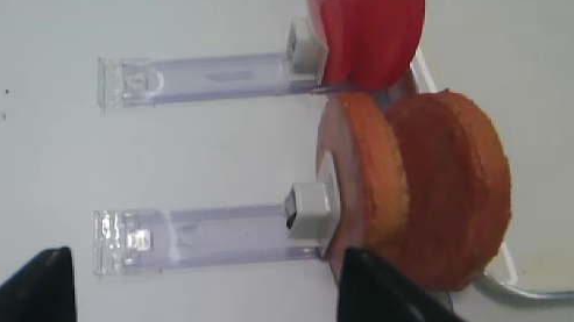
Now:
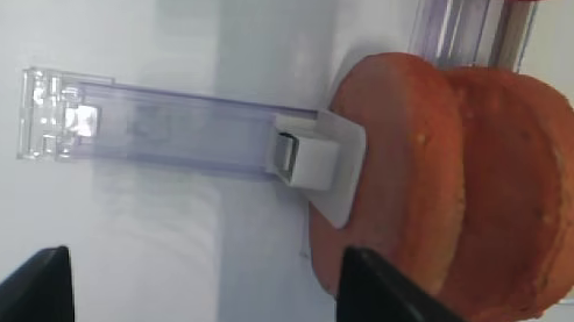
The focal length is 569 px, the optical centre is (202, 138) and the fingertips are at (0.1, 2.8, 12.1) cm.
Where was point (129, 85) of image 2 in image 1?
[170, 212]
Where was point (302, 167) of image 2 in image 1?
[301, 202]
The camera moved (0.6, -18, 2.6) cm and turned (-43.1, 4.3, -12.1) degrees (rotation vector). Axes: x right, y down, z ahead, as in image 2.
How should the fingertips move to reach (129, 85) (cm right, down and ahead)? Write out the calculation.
Match in image 1: (170, 212)
Lens distortion: small
Without the rotation = (170, 212) rotated by (43.1, -4.3, 12.1) degrees = (149, -286)
Disparity in y = -286 - 85 = -371 px
Pixels from centre = -286 - 138 = -424 px
Depth = (focal length * move down - pixels from centre * move ahead) / disparity = (569 * (-18) - (-424) * 2.6) / (-371) = (-10242 - (-1102.4)) / (-371) = -9139.6 / (-371) = 24.6 cm
Right of the camera = (x - centre x) * depth / focal length = (129 - 202) * 24.6 / 569 = -3.2 cm
Down from the camera = (y - centre y) * depth / focal length = (85 - 138) * 24.6 / 569 = -2.3 cm
Offset = (right, down, depth) - fingertips = (-3.2, -2.3, 24.6) - (0.1, 2.8, 12.1) = (-3.3, -5.1, 12.5) cm
Between the fingers? no
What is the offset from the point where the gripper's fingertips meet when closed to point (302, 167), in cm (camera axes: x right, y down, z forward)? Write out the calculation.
Match in image 1: (301, 202)
Lens distortion: small
Without the rotation = (301, 202) rotated by (43.1, -4.3, 12.1) degrees = (307, -258)
Disparity in y = -258 - 167 = -425 px
Pixels from centre = -258 - 138 = -396 px
Depth = (focal length * move down - pixels from centre * move ahead) / disparity = (569 * (-18) - (-396) * 2.6) / (-425) = (-10242 - (-1029.6)) / (-425) = -9212.4 / (-425) = 21.7 cm
Right of the camera = (x - centre x) * depth / focal length = (302 - 202) * 21.7 / 569 = 3.8 cm
Down from the camera = (y - centre y) * depth / focal length = (167 - 138) * 21.7 / 569 = 1.1 cm
Offset = (right, down, depth) - fingertips = (3.8, 1.1, 21.7) - (0.1, 2.8, 12.1) = (3.7, -1.7, 9.6) cm
Between the fingers? no
